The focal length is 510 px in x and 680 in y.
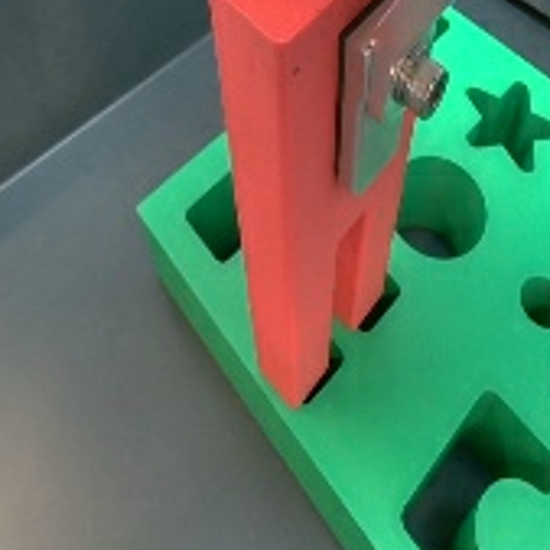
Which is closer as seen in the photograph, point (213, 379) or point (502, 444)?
point (502, 444)

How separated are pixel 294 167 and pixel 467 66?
224mm

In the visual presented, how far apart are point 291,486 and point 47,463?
0.126 meters

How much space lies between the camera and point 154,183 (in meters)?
0.344

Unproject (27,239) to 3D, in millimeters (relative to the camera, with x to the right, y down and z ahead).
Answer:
(-158, -18, 331)

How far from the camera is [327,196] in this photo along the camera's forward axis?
14.8 centimetres

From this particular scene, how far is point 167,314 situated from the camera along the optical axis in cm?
30.2

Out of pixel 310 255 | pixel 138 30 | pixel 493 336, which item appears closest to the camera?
pixel 310 255

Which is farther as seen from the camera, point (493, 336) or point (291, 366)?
point (493, 336)

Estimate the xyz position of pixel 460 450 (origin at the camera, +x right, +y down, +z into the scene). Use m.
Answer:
(0.095, 0.067, 0.259)

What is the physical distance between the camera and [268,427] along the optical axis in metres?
0.251

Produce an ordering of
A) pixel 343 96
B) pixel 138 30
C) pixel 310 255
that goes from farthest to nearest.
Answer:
pixel 138 30 → pixel 310 255 → pixel 343 96

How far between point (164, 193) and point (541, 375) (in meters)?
0.197

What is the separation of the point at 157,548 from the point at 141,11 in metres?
0.272

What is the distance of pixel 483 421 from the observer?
0.238 metres

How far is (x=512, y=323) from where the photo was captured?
23.3 centimetres

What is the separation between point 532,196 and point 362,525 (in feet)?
0.519

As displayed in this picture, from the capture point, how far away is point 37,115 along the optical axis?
1.142ft

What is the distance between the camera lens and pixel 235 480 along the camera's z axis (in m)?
0.261

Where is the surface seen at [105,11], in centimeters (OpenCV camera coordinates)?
(-11.8, -13.8, 35.0)

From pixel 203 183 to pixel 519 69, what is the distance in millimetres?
200

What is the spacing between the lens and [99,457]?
270 mm
